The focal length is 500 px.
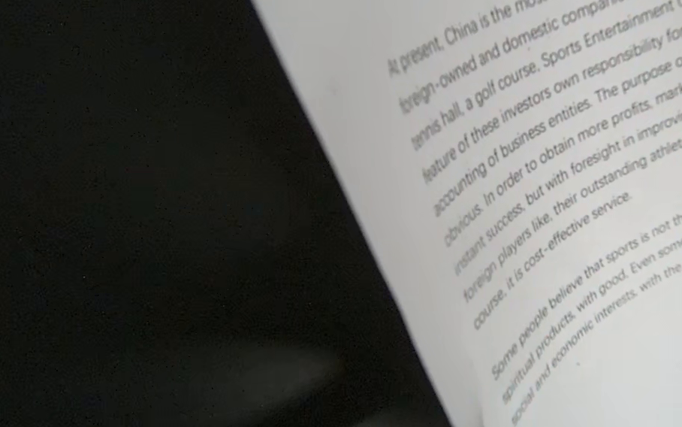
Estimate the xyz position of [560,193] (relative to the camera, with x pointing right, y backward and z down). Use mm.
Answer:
(50, -107, -4)

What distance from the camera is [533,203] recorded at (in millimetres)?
105

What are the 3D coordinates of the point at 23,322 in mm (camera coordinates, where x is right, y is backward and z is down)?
(-44, -93, 15)

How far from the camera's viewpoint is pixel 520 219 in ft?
0.34

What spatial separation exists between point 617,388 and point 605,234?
40 mm

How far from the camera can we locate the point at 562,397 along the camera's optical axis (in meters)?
0.12

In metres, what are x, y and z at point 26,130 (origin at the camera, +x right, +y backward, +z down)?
(-0.043, -0.088, -0.012)

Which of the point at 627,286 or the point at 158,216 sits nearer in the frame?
the point at 158,216

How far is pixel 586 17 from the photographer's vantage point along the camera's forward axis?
0.10 meters

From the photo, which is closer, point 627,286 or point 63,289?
point 63,289

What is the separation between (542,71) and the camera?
99mm

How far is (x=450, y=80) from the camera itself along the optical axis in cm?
9.3

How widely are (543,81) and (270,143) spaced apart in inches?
2.20

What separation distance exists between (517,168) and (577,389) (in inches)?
2.21

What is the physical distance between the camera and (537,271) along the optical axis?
0.11m

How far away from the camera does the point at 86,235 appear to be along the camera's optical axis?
0.304 ft

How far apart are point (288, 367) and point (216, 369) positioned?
0.040 ft

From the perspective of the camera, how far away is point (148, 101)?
0.09 m
